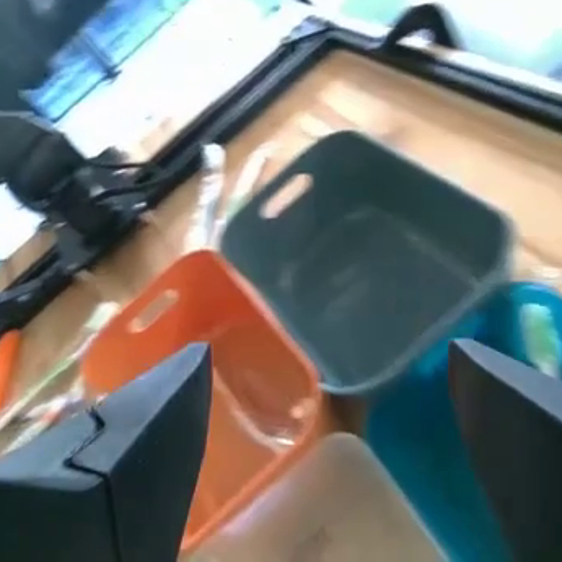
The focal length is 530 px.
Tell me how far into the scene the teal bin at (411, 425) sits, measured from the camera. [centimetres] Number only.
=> 31.6
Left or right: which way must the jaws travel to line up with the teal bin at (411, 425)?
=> right
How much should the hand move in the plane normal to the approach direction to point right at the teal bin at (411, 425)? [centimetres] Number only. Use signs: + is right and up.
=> 6.2, -14.3
